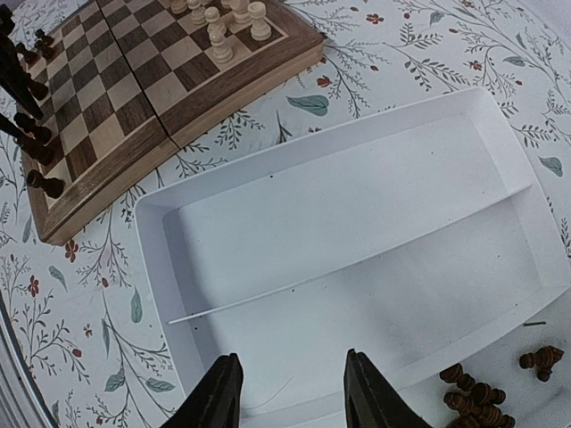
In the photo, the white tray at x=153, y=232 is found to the left of the gripper.
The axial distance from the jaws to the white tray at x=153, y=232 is 0.106 m.
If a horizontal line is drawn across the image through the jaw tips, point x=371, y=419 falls below it.
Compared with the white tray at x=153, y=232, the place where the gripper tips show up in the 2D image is lower.
